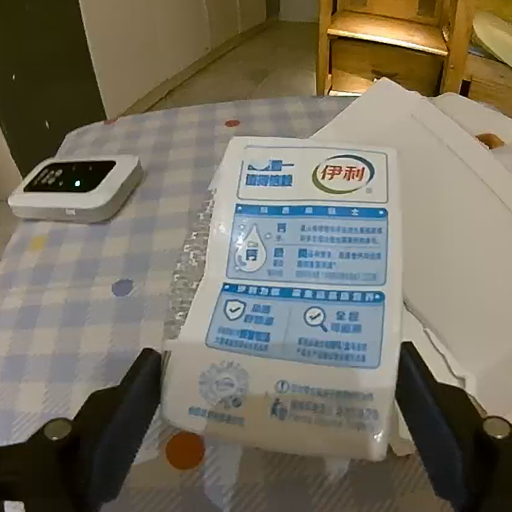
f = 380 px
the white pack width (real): 6.4cm
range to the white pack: 10.6cm
